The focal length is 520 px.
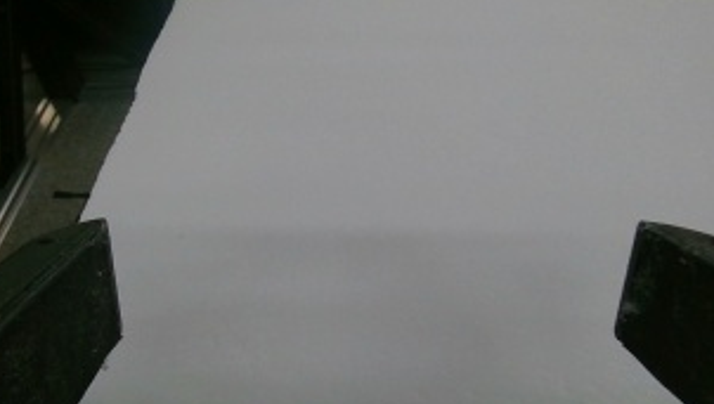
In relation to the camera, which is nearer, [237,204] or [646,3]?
[237,204]

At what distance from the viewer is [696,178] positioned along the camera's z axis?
0.683ft

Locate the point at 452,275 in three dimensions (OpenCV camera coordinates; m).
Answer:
(0.032, 0.025, 0.176)

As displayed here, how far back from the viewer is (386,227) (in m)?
0.190

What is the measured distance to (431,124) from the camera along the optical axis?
0.762ft

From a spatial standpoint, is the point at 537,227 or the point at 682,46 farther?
the point at 682,46

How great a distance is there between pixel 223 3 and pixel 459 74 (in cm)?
15.1

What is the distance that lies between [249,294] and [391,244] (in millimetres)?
53

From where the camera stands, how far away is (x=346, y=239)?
186 mm

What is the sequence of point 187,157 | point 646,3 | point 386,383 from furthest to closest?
point 646,3
point 187,157
point 386,383

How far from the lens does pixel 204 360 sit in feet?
0.502

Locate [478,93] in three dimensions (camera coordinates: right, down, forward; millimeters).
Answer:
(56, -51, 249)

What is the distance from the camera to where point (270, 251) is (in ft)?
0.598

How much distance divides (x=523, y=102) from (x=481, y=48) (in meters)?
0.048

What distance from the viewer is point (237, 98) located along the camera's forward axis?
0.810ft

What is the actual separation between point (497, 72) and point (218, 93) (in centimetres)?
13.7

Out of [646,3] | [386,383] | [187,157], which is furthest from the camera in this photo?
[646,3]

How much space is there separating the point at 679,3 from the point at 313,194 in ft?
0.809

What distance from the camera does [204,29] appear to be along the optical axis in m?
0.290

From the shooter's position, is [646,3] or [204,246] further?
[646,3]

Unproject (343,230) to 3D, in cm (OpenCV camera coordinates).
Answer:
(-0.5, 1.1, 18.9)

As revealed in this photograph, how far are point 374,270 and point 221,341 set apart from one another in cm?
5.7

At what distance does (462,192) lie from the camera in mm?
203
